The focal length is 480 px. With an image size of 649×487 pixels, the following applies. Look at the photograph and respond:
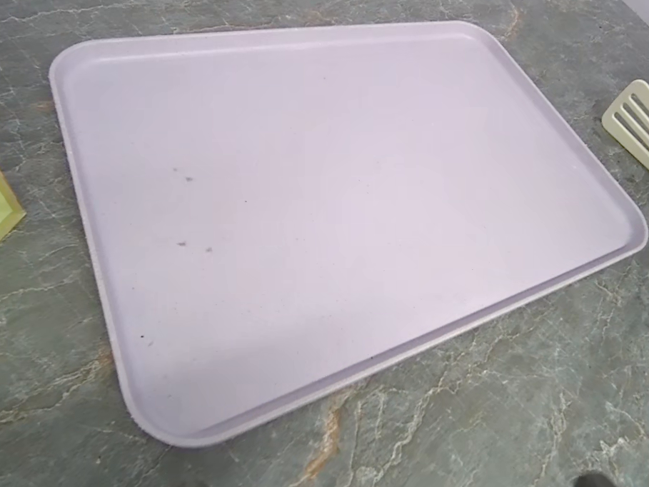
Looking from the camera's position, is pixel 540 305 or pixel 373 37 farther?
pixel 373 37

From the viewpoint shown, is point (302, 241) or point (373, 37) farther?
point (373, 37)

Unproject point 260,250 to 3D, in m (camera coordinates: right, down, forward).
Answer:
(-0.035, 0.003, 0.293)

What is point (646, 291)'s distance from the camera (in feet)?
1.10

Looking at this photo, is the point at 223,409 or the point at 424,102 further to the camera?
the point at 424,102

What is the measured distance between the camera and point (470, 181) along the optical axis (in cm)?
35.9

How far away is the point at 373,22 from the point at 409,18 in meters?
0.04

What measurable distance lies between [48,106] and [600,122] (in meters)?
0.46

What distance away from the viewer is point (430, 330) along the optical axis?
284 millimetres

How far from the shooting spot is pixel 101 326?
0.845ft

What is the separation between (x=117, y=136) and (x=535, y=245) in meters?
0.29

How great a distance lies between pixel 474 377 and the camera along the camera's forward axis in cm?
27.5

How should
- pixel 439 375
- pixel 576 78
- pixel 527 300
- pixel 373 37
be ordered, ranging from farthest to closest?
pixel 576 78
pixel 373 37
pixel 527 300
pixel 439 375

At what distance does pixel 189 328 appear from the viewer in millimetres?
261

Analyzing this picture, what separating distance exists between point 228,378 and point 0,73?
0.804 ft

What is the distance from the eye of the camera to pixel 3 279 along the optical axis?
263 millimetres

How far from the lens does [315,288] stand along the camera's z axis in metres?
0.29

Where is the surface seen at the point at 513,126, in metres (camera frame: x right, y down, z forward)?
(0.167, -0.096, 0.403)

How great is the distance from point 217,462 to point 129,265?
109 millimetres

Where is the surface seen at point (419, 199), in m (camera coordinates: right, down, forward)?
(0.070, -0.030, 0.338)

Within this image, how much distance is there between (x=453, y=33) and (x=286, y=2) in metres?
0.16

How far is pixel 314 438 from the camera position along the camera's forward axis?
0.24 meters

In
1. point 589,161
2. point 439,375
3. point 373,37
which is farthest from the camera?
point 373,37
